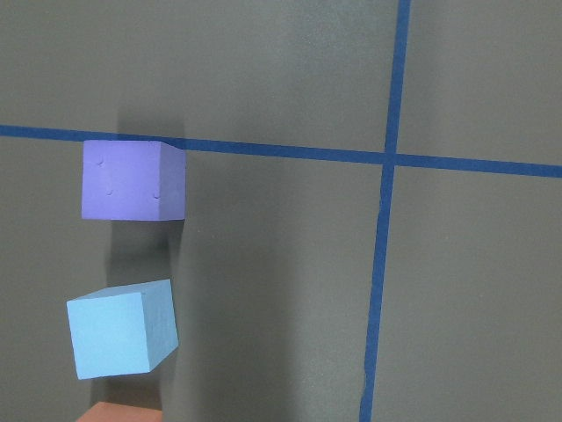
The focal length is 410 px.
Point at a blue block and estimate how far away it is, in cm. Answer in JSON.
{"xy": [124, 333], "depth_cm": 30.3}
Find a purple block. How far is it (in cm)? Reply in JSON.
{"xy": [133, 179], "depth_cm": 30.5}
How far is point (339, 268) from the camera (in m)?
0.35
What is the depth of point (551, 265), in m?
0.34
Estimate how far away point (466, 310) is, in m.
0.34
